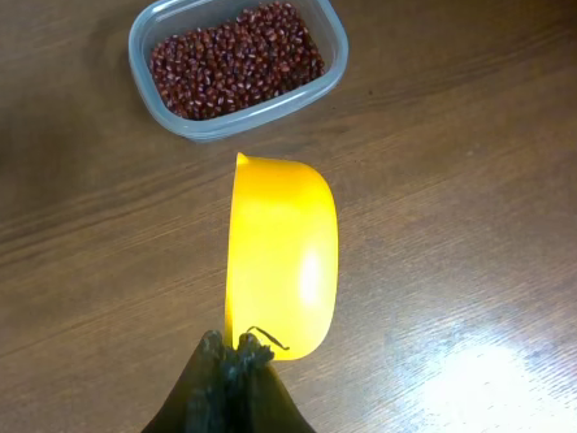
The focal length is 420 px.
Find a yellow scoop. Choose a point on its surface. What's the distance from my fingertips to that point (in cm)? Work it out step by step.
Where the fingertips would meet: at (233, 353), depth ~ 9.5 cm
Yellow scoop: at (282, 269), depth ~ 9.5 cm
Forward = object depth - fingertip depth = 9.5 - 9.5 = 0.0 cm
Right of the fingertips ~ 1.1 cm
Down from the fingertips ~ -1.9 cm
Straight-line distance = sqrt(forward**2 + right**2 + down**2) = sqrt(0.0**2 + 1.1**2 + (-1.9)**2) = 2.2 cm
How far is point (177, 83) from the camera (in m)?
0.340
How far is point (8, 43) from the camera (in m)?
0.393
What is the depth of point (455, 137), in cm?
38.8
